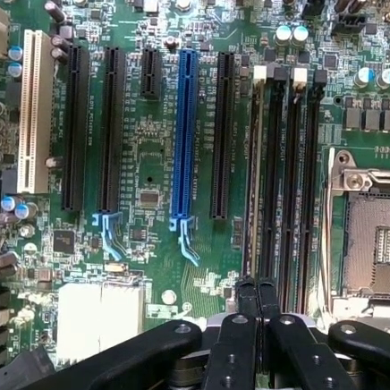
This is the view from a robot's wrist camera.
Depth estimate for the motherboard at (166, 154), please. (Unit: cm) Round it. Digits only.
20
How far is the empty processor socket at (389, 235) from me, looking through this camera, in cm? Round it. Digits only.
18
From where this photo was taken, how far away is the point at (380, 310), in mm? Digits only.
184
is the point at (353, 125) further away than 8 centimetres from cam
Yes.
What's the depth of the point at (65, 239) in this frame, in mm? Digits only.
205
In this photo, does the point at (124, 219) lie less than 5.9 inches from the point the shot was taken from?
No.
